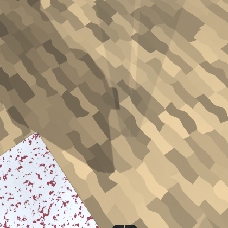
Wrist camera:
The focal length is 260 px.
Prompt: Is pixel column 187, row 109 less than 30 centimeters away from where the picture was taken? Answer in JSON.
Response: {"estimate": true}

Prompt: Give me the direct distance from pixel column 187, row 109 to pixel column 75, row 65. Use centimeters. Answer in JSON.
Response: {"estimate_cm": 10.1}

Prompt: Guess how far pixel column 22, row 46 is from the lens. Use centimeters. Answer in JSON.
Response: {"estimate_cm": 23.6}

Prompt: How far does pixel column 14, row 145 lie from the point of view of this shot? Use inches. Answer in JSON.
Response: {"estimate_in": 7.9}

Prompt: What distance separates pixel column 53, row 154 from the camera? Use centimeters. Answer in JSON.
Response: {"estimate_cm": 19.5}

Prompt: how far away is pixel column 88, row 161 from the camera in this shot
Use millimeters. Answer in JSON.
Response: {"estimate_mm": 190}

